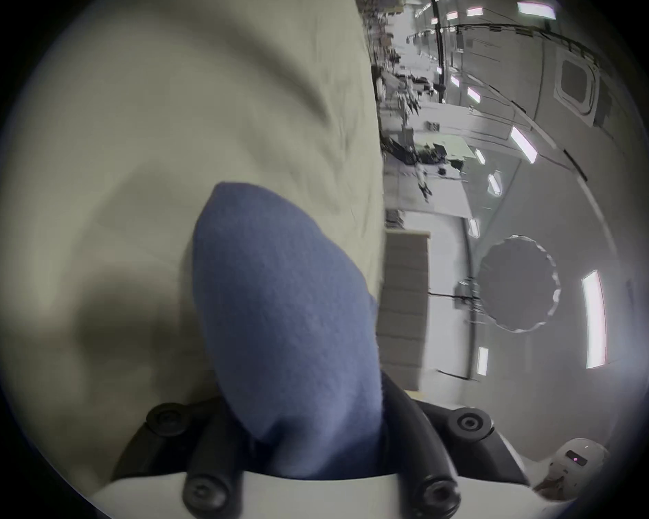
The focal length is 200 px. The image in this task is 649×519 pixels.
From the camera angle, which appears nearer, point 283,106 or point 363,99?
point 283,106

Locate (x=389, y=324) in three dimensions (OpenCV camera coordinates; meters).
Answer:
(0.413, 0.413, 1.151)

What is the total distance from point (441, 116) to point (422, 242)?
552.0 cm

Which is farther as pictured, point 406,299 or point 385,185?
point 385,185

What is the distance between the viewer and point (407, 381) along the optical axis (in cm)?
94.8

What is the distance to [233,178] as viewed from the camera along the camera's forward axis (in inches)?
2.62

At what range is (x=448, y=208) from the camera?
264.6 cm

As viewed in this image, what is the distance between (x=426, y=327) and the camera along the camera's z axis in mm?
1083

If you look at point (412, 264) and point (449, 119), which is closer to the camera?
point (412, 264)

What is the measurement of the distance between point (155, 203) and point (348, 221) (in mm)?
238

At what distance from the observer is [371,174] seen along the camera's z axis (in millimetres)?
483

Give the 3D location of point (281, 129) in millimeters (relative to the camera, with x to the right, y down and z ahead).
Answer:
(-24, -71, 90)

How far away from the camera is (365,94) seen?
1.175 feet

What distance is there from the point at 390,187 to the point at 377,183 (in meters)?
2.854

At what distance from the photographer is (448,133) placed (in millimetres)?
4303

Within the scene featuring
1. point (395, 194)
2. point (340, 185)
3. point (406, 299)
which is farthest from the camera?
point (395, 194)

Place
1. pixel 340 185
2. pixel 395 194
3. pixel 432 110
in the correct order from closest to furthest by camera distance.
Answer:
pixel 340 185 → pixel 395 194 → pixel 432 110

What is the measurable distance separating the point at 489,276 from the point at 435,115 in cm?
546.9

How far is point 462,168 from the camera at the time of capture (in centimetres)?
214.8

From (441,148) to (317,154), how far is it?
2.931 metres

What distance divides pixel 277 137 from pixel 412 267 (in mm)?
1382

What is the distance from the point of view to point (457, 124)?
3981mm

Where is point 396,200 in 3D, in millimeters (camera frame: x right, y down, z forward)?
(1193, -985, 3006)
